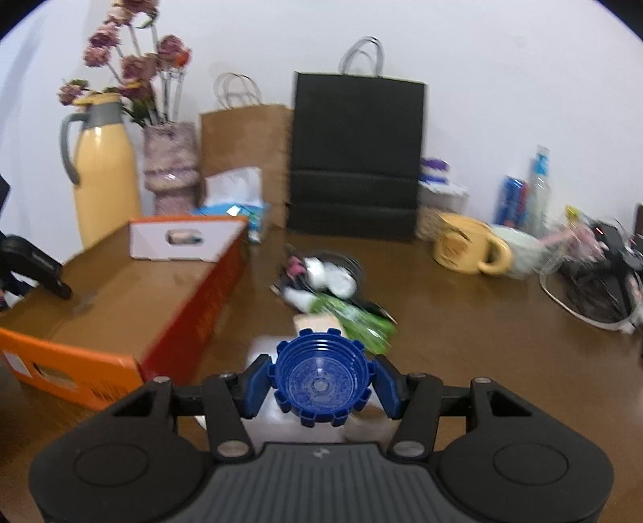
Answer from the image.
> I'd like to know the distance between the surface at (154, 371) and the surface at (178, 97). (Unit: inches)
27.4
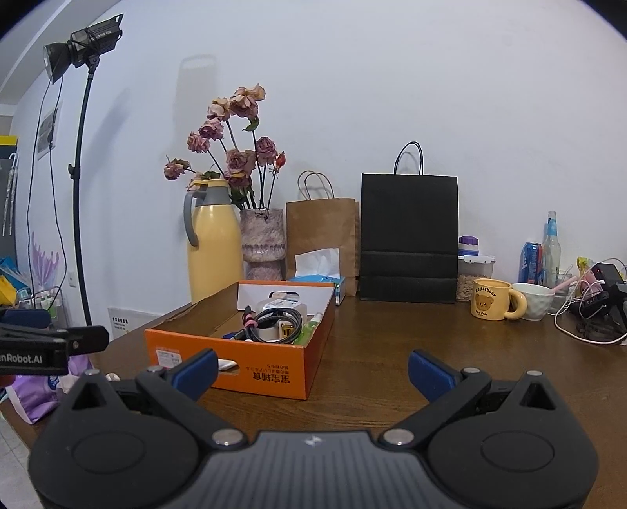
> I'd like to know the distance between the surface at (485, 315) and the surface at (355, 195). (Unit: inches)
19.6
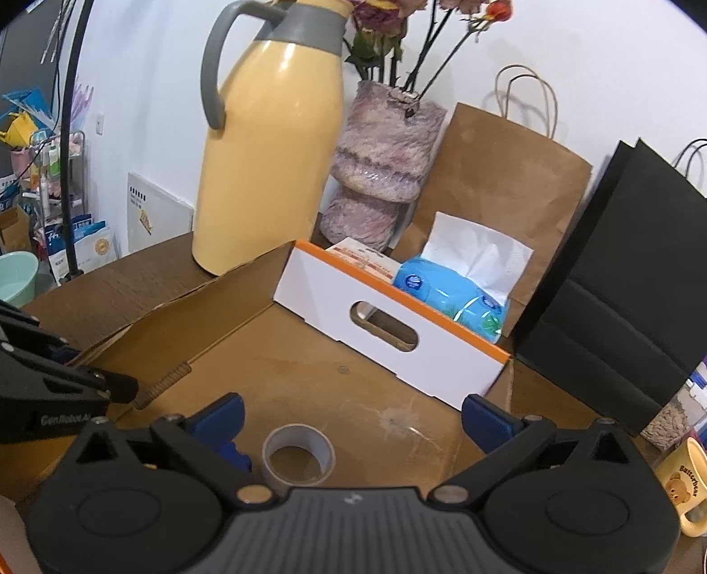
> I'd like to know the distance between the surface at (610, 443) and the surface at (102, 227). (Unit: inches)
63.9
